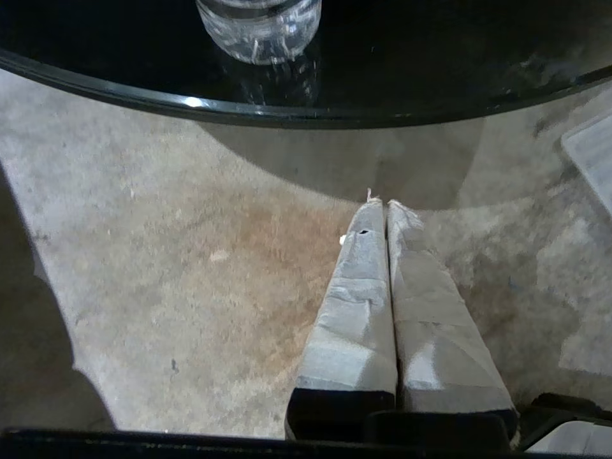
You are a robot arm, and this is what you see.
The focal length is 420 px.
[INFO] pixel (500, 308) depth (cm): 61.5
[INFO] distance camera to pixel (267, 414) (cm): 59.2
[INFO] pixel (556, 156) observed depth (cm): 67.1
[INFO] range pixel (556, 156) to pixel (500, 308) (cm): 28.7
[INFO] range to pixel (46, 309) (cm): 63.6
